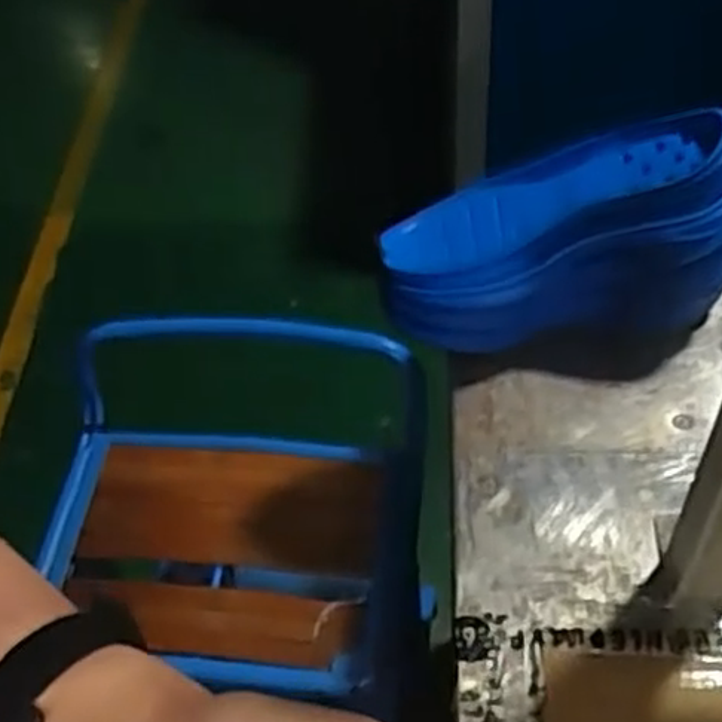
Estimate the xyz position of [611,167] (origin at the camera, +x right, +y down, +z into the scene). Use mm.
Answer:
(190, -147, 755)

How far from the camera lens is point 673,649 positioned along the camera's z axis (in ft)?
2.07

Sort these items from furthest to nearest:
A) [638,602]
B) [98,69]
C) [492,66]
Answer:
[98,69], [492,66], [638,602]

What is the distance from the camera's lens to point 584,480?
72.8 cm

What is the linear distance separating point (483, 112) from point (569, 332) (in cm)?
108.0

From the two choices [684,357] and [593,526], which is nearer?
[593,526]

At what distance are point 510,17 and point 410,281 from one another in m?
0.97

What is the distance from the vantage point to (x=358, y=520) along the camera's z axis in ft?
3.37

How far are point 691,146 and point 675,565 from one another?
30.3 centimetres

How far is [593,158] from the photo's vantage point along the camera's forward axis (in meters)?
0.76

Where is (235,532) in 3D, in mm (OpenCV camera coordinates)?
(-133, 181, 1016)

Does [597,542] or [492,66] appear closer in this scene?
[597,542]

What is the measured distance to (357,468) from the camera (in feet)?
3.31

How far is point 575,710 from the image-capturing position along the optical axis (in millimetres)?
608

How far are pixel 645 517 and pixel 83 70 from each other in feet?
7.34

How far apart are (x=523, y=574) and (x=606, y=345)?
0.24 meters

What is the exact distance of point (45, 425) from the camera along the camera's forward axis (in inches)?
72.65

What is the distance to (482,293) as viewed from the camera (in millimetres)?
753

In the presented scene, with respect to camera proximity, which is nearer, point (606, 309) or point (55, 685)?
point (55, 685)

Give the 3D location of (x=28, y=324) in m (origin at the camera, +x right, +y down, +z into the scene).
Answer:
(-0.656, -0.072, 1.908)

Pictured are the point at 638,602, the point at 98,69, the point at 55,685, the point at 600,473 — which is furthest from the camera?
the point at 98,69

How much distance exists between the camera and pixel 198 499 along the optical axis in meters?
1.01

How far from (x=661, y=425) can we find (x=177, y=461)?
0.52 meters
